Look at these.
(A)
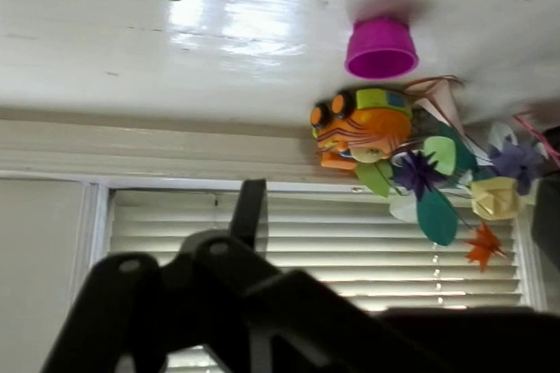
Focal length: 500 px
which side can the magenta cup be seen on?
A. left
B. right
B
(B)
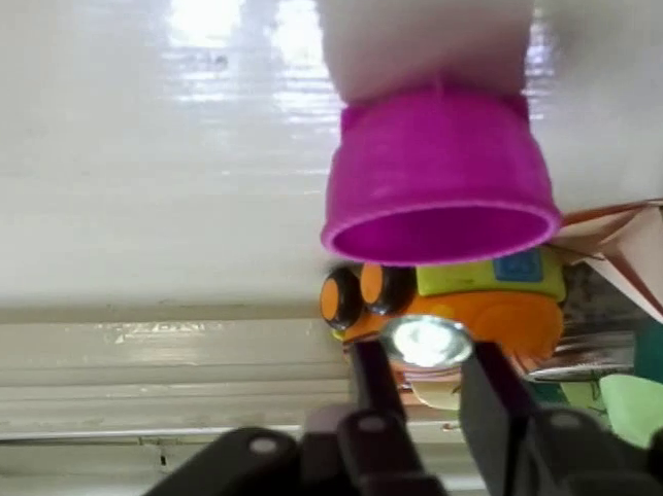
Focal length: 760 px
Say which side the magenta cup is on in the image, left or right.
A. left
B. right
B
